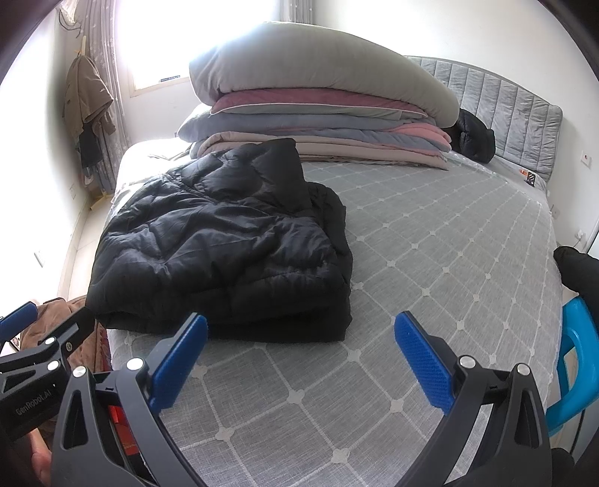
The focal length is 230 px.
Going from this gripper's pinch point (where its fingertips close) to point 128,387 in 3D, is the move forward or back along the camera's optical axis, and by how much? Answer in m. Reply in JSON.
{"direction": "back", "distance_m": 0.080}

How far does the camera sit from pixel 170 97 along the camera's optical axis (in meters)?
1.471

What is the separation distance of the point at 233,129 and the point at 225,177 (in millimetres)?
427

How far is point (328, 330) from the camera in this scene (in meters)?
0.223

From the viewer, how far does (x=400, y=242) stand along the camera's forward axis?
1.256 ft

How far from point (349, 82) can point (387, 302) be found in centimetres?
60.9

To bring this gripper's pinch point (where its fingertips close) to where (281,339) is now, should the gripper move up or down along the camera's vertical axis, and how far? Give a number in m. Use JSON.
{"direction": "down", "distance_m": 0.052}

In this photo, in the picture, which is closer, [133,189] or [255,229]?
[255,229]

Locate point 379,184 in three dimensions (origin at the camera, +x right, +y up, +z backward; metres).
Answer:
(0.201, 0.176, -0.561)

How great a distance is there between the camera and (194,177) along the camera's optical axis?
26.5cm

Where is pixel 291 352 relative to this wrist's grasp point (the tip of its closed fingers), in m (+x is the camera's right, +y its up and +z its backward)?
(-0.012, -0.068, -0.095)

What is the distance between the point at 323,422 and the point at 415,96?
85.1 centimetres

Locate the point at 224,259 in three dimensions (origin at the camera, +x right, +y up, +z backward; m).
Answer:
(-0.064, -0.007, -0.183)

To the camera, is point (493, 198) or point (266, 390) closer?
point (266, 390)

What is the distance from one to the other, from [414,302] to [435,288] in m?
0.052

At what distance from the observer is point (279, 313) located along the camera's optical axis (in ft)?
0.648

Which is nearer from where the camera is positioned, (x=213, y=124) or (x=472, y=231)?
(x=472, y=231)

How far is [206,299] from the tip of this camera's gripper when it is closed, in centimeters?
10.2

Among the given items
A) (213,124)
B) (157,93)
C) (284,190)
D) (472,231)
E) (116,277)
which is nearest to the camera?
(116,277)

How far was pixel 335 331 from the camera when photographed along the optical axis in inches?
8.79

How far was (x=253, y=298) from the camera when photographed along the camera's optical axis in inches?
7.29

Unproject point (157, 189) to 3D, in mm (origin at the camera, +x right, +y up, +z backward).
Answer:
(-192, 82, -255)

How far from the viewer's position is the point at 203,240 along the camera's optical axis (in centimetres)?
19.0

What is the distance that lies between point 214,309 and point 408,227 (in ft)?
1.251

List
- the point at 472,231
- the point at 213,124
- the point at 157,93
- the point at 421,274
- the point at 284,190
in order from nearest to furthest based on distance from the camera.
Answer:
the point at 284,190, the point at 421,274, the point at 472,231, the point at 213,124, the point at 157,93

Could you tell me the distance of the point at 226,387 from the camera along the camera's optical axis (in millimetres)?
189

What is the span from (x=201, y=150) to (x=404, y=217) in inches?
22.47
